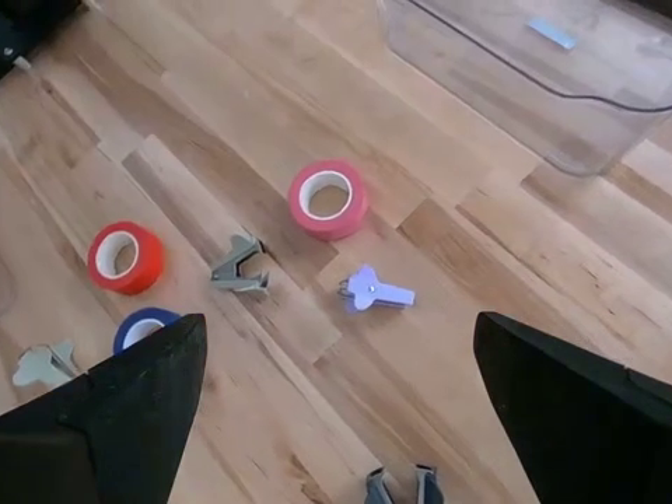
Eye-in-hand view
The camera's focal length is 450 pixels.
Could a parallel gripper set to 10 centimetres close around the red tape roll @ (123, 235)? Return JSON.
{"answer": true}

